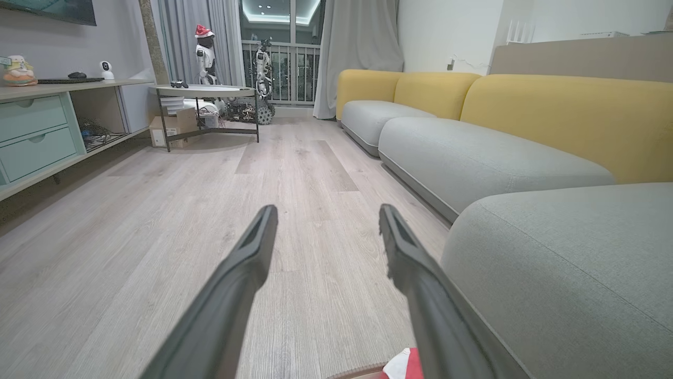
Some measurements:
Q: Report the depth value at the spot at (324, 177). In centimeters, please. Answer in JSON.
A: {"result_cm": 163.8}
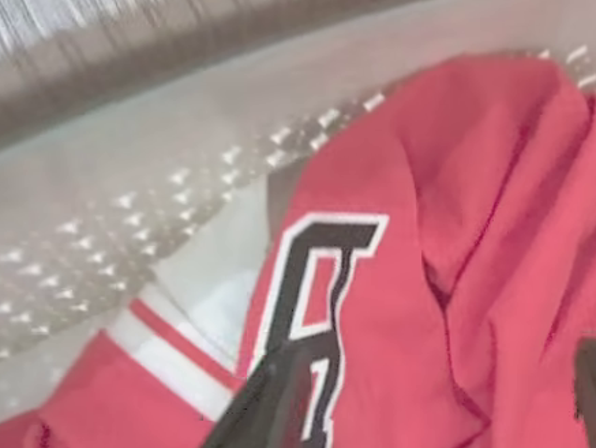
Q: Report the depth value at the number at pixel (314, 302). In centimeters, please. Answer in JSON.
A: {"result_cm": 15.5}
